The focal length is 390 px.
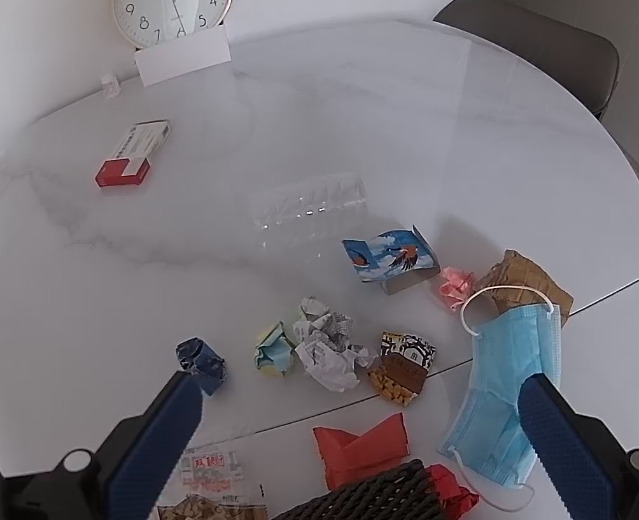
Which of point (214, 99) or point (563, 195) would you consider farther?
point (214, 99)

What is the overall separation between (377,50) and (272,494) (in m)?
0.765

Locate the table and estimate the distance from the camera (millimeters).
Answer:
[430, 127], 545 millimeters

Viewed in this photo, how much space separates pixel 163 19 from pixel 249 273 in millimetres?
611

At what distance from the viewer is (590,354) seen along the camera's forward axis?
323 mm

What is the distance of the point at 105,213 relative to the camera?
0.497m

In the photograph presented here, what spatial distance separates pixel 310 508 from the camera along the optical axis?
0.249 meters

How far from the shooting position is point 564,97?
23.58 inches

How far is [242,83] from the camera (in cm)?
66.3

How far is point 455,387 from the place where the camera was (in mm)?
326

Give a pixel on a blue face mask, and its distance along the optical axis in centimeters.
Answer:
(506, 380), 28.0 centimeters

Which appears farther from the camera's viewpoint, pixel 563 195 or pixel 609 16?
pixel 609 16

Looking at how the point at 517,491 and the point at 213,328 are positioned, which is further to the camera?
the point at 213,328

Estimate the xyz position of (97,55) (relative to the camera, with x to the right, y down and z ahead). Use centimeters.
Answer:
(-50.2, -44.9, 68.2)

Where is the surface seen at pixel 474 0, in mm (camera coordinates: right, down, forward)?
(375, -670, 786)

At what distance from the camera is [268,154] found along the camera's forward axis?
1.737ft

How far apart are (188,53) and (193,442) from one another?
70.5cm

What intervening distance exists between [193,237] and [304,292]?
0.159 meters

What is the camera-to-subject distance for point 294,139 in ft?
1.790
